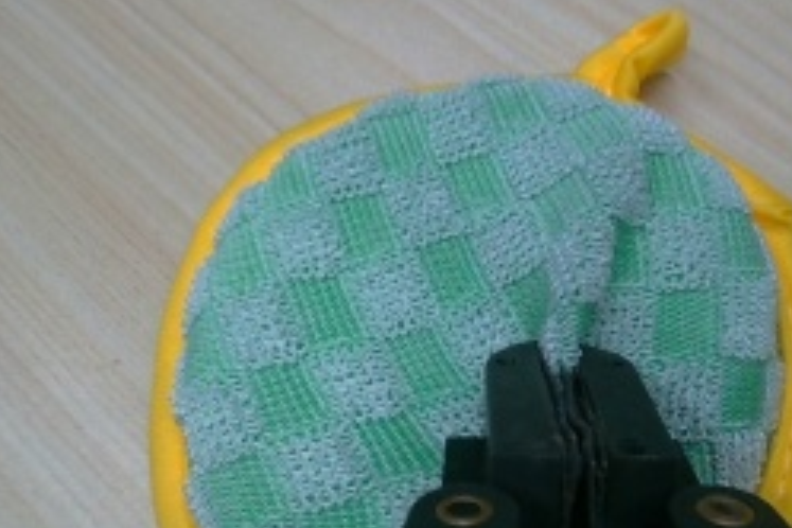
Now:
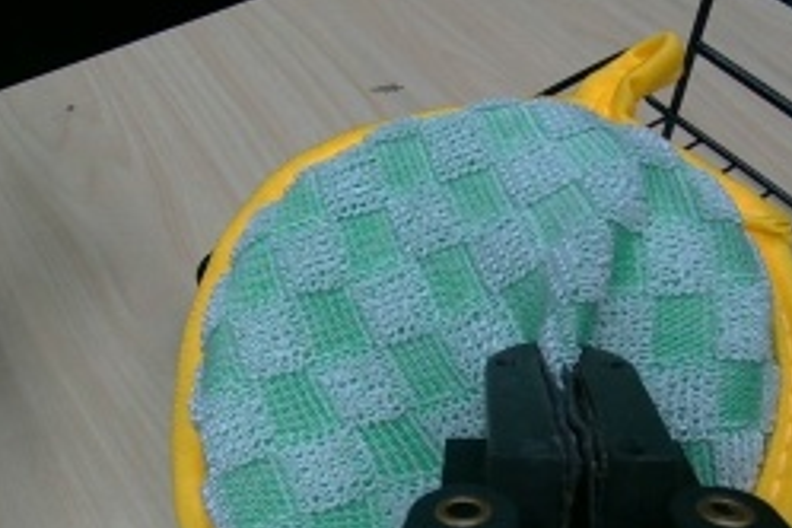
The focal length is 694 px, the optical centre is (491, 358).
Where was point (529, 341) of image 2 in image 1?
moved
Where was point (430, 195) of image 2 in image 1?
moved
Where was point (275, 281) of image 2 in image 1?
moved
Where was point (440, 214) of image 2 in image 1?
moved
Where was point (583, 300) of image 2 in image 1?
moved
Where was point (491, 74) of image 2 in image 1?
out of view
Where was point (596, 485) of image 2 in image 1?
on the gripper
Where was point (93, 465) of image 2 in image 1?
out of view
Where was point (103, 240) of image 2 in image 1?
out of view
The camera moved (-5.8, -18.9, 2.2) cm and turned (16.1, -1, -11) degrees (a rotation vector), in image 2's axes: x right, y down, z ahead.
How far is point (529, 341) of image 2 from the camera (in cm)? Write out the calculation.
In image 1: it moved, so can't triangulate
Depth: about 12.1 cm
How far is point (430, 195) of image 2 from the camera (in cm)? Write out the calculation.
In image 1: it moved, so can't triangulate
Depth: about 15.8 cm
